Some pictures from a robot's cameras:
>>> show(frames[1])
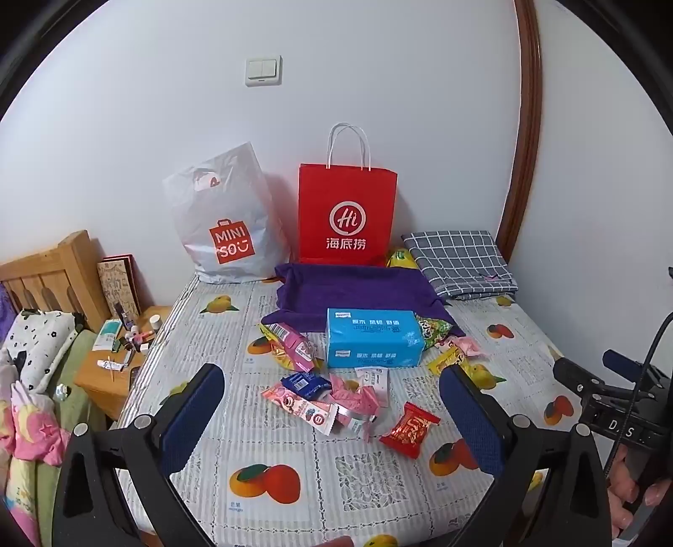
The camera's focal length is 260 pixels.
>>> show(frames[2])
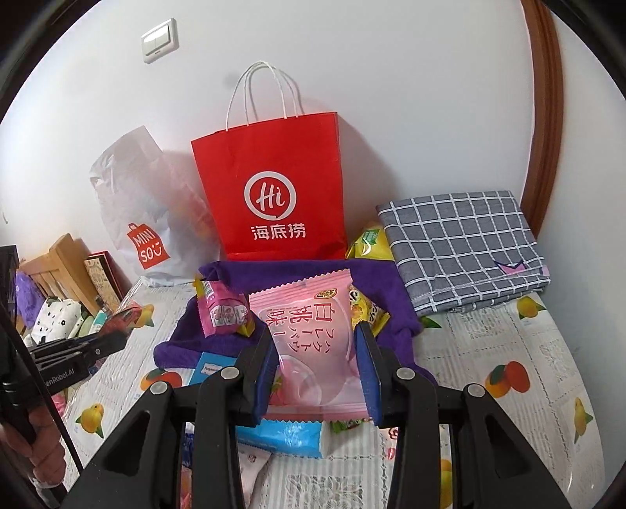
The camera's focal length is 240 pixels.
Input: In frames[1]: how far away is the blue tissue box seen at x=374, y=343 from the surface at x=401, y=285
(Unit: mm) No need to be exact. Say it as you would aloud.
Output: two hundred eighty-two millimetres
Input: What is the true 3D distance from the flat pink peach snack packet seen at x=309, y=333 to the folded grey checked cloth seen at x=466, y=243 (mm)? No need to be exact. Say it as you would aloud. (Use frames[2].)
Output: three hundred ninety-three millimetres
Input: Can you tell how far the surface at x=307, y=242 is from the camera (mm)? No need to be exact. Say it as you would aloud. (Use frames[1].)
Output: six hundred four millimetres
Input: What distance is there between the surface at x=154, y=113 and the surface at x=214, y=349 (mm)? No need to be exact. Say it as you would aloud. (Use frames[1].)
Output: six hundred thirty-five millimetres
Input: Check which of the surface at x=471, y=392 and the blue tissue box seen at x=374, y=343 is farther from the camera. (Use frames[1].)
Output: the blue tissue box seen at x=374, y=343
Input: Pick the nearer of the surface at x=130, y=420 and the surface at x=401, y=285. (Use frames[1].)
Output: the surface at x=130, y=420
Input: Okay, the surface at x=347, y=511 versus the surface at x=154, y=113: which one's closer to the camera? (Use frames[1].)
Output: the surface at x=347, y=511
